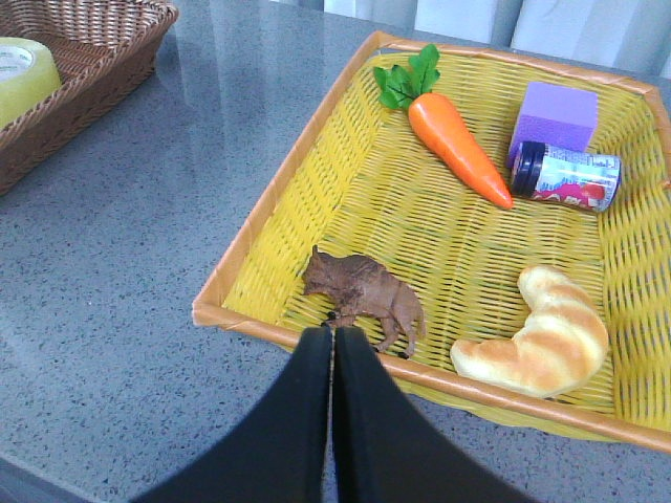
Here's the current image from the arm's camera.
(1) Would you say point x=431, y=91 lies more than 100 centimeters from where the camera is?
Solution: No
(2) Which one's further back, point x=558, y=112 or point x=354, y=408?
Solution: point x=558, y=112
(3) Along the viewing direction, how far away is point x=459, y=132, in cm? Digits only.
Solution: 47.2
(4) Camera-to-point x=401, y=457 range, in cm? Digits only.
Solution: 6.6
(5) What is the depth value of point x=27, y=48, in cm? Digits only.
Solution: 49.1
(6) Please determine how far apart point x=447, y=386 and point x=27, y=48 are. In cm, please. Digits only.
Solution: 48.8
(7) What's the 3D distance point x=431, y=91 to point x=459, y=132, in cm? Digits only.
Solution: 8.2
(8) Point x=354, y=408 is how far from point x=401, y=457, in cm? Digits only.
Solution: 1.5
